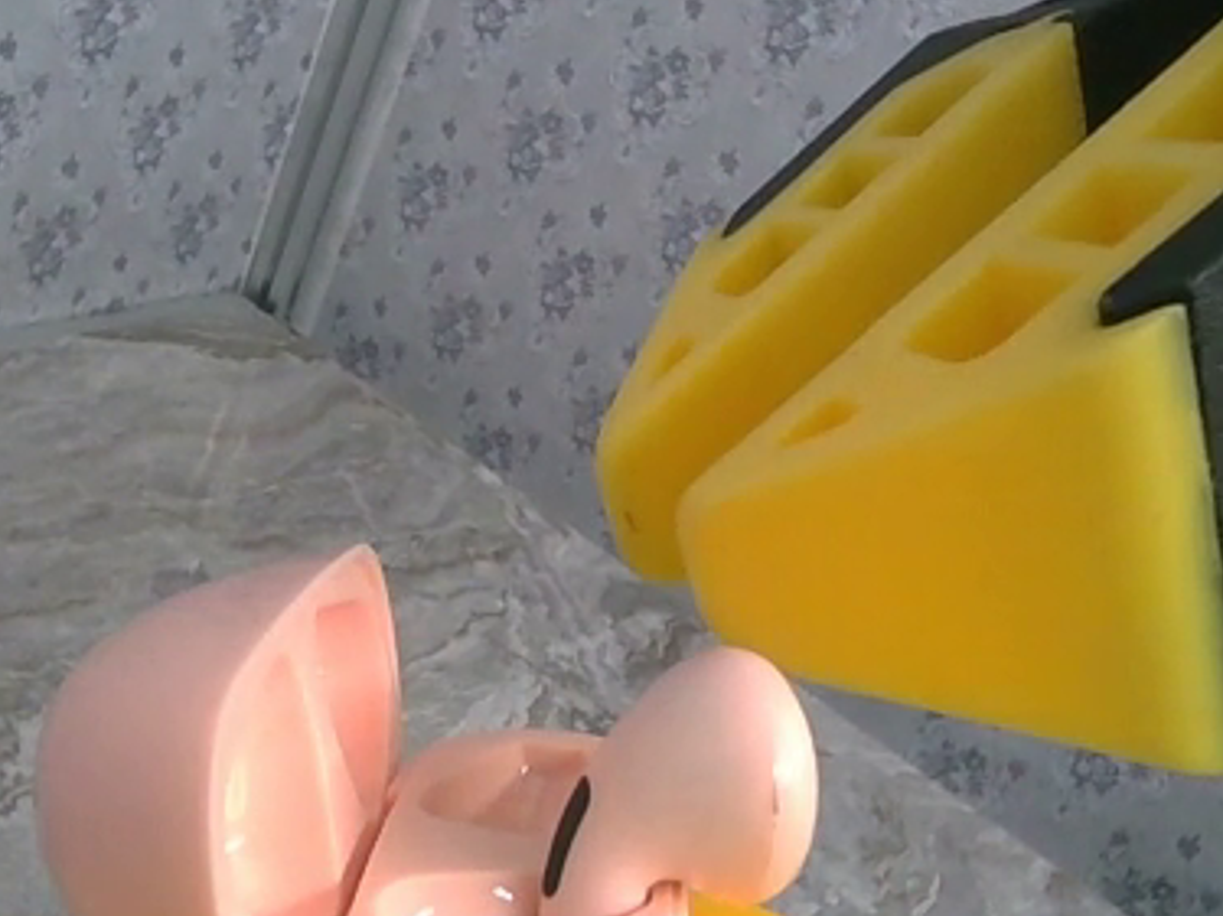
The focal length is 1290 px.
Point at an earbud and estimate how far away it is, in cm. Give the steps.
Location: (696, 797)
Opposite edges: (548, 858), (810, 742)
Span in pixels = sqrt((810 - 548)**2 + (858 - 742)**2) = 287 px
Actual span ~ 1.7 cm
Distance = focal length * actual span / span in pixels = 1290 * 1.7 / 287 = 7.6 cm
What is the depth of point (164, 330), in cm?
75.4
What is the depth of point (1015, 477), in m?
0.09
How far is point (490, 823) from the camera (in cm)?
8.3
